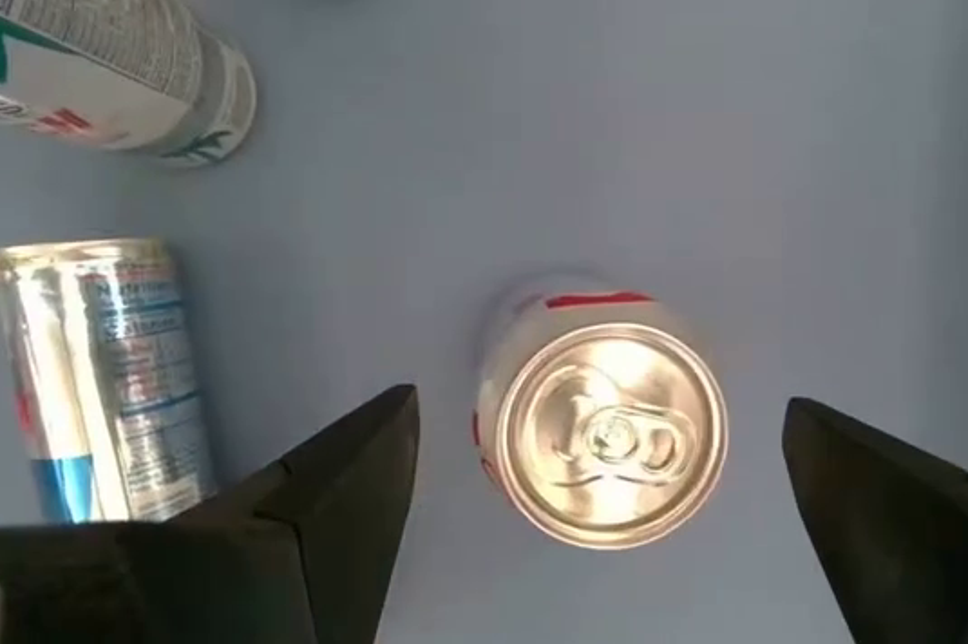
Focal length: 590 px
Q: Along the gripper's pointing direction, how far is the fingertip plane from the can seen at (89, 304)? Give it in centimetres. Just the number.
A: 8.0
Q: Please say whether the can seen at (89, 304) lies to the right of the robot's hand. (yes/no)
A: No
